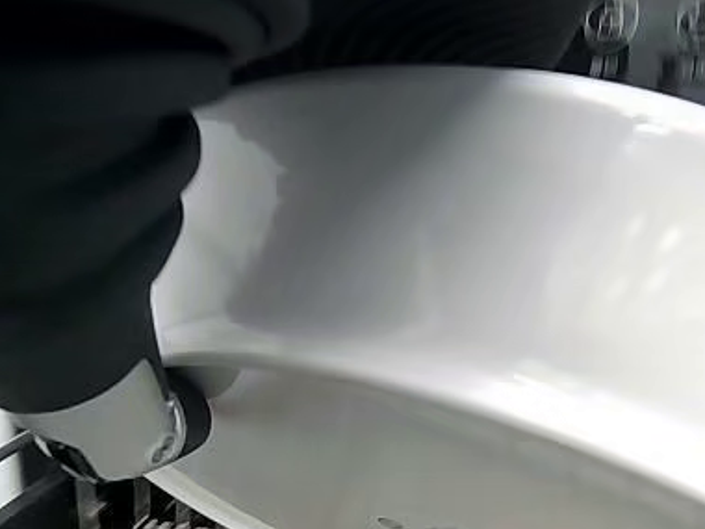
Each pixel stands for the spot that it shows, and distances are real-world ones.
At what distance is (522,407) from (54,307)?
0.212ft

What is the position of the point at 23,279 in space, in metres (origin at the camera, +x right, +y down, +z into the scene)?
(-0.034, 0.002, 0.059)

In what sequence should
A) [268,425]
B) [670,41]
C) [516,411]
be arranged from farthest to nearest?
[670,41] → [268,425] → [516,411]

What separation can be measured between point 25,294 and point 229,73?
3.3 cm

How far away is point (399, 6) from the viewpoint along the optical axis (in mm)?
88

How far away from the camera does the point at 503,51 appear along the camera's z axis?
0.096m

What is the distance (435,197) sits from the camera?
92mm

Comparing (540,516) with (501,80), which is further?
(540,516)

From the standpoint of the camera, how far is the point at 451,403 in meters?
0.086

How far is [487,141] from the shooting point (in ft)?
0.302

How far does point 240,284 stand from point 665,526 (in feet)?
0.422

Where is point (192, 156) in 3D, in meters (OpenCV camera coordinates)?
(-0.019, -0.013, 0.070)

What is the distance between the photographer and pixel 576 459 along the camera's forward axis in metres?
0.086

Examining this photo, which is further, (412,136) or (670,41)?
(670,41)

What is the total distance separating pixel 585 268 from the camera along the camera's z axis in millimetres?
87

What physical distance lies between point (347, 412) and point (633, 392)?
0.270 feet

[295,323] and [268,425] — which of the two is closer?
[295,323]

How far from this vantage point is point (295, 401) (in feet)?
0.488

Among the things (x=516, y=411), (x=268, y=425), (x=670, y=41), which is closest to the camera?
(x=516, y=411)

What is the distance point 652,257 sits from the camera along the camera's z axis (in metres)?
0.086

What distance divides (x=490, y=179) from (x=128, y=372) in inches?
2.49

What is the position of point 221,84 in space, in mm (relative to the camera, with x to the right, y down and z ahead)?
(-15, -20, 67)
